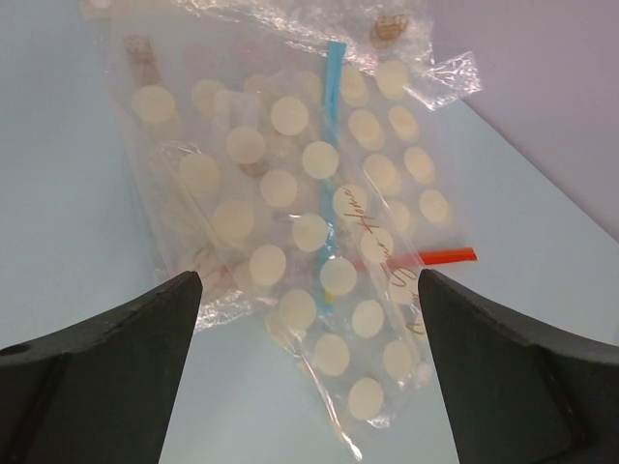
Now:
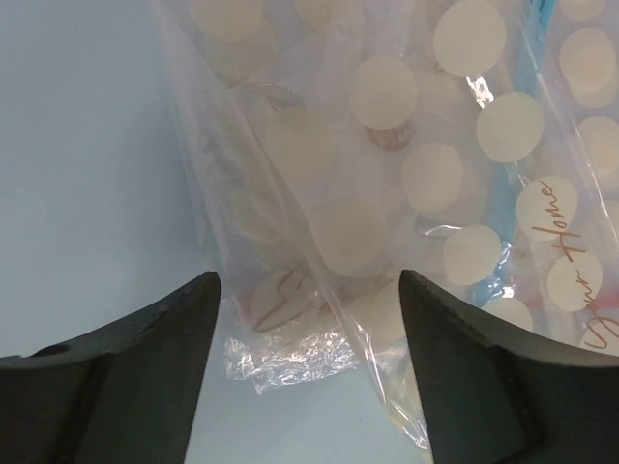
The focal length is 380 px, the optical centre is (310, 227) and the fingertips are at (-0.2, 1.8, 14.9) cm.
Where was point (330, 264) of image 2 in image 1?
[225, 241]
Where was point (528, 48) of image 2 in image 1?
[327, 121]
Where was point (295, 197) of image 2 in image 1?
[201, 204]
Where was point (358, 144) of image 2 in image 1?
[235, 173]
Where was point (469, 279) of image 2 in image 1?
[312, 247]
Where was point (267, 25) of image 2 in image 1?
[177, 114]
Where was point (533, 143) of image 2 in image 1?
[335, 167]
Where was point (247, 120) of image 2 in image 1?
[169, 162]
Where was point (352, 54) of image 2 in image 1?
[227, 126]
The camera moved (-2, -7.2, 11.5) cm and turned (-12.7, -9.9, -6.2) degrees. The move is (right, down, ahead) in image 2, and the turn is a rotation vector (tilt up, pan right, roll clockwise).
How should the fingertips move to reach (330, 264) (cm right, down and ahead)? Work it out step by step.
In image 1: (225, 241)
Lens distortion: small
With the camera's turn undone = (225, 241) rotated by (12.7, 9.9, 6.2) degrees = (295, 151)
Shift in y = 151 - 264 = -113 px
Pixels from centre = 151 - 227 = -76 px
Depth = (focal length · move down - pixels from centre · move ahead) / shift = (380 · (-7.2) - (-76) · 11.5) / (-113) = (-2736 - (-874)) / (-113) = -1862 / (-113) = 16.5 cm
Right of the camera = (x - centre x) · depth / focal length = (330 - 310) · 16.5 / 380 = 0.9 cm
Down from the camera = (y - centre y) · depth / focal length = (264 - 227) · 16.5 / 380 = 1.6 cm
Offset = (right, down, depth) - fingertips = (0.9, 1.6, 16.5) - (-0.2, 1.8, 14.9) = (1.1, -0.2, 1.6) cm
If I closed now, would that point be between the fingertips? maybe
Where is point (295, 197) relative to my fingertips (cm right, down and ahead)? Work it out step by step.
In image 1: (201, 204)
Lens distortion: small
With the camera's turn undone = (201, 204) rotated by (12.7, 9.9, 6.2) degrees = (274, 111)
Shift in y = 111 - 197 = -86 px
Pixels from centre = 111 - 227 = -116 px
Depth = (focal length · move down - pixels from centre · move ahead) / shift = (380 · (-7.2) - (-116) · 11.5) / (-86) = (-2736 - (-1334)) / (-86) = -1402 / (-86) = 16.3 cm
Right of the camera = (x - centre x) · depth / focal length = (295 - 310) · 16.3 / 380 = -0.6 cm
Down from the camera = (y - centre y) · depth / focal length = (197 - 227) · 16.3 / 380 = -1.3 cm
Offset = (right, down, depth) - fingertips = (-0.6, -1.3, 16.3) - (-0.2, 1.8, 14.9) = (-0.4, -3.1, 1.4) cm
If I closed now, would that point be between the fingertips? no
